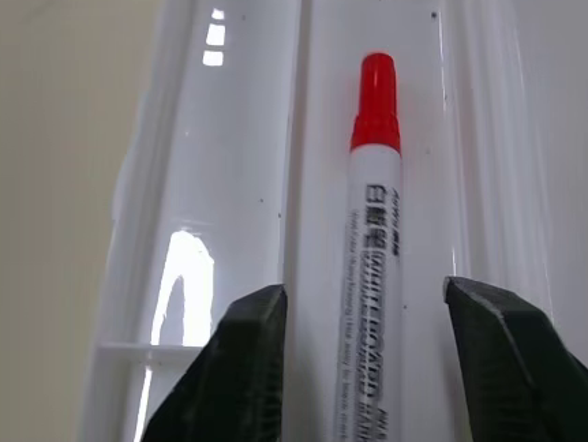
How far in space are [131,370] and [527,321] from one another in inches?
3.28

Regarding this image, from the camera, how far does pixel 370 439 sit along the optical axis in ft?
0.350

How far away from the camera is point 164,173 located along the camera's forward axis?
0.140 meters

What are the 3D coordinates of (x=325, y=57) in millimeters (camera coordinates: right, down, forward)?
(9, -47, 158)

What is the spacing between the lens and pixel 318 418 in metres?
0.115

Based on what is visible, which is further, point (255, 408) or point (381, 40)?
point (381, 40)

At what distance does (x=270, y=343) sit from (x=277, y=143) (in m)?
0.076

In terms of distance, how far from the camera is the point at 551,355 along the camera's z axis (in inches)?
2.62

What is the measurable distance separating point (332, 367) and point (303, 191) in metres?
0.046

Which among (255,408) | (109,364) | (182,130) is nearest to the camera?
(255,408)

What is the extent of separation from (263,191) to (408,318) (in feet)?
0.157

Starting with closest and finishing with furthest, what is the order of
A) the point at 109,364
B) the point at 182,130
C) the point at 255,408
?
the point at 255,408, the point at 109,364, the point at 182,130

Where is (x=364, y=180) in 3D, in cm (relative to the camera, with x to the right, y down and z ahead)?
(1.7, -1.0, 13.1)

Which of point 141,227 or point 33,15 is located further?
point 33,15

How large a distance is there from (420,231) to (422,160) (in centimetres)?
2.1

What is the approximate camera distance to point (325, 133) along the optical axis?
147mm

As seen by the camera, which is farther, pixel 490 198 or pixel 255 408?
pixel 490 198

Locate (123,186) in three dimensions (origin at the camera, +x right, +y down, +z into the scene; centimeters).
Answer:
(-4.3, -0.9, 13.8)

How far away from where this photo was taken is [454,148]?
5.71 inches

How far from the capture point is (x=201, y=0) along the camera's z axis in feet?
0.542

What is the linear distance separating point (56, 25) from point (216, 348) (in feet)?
0.426

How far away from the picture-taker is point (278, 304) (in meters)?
0.090

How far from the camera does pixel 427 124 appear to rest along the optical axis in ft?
0.486
